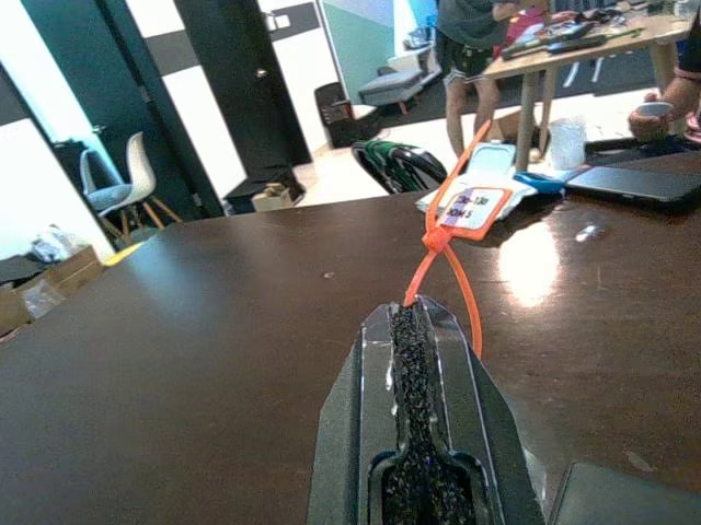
Query: Compute the depth difference, the spot at (515, 286) minus the spot at (652, 453). Round it.
Result: 18 cm
Query: Which has the lower depth value, the spot at (432, 477) or the tag seen at (471, 207)?
Result: the spot at (432, 477)
Query: Say the depth of the spot at (404, 382). Round it.
Result: 8 cm
Query: What's the distance between the spot at (432, 477) and the tag seen at (471, 207)? Round it.
Result: 6 cm
Query: which one closer to camera, the spot at (114, 479) or the spot at (565, 235)?
Result: the spot at (114, 479)
Query: In this picture, how far from the camera is the spot at (519, 273)? Round it.
Result: 47 cm
